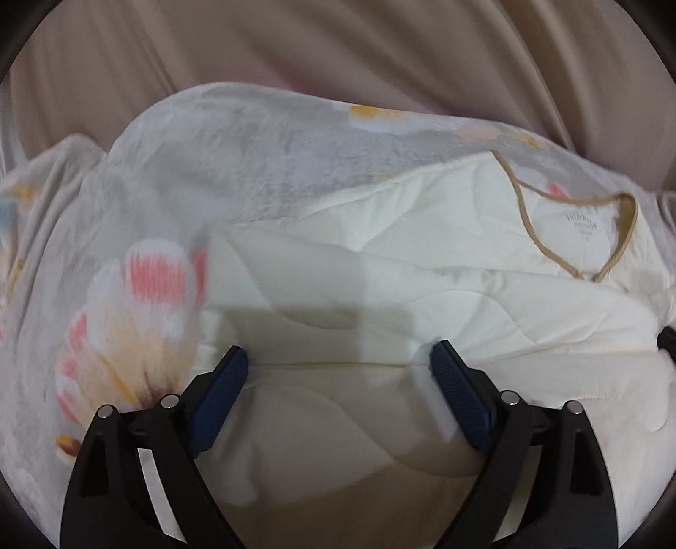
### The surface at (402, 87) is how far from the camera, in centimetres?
Roughly 25.7 centimetres.

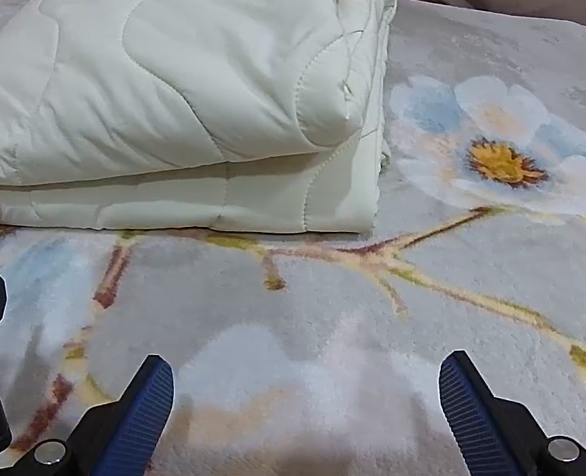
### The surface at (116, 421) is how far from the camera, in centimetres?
Roughly 8.4 centimetres.

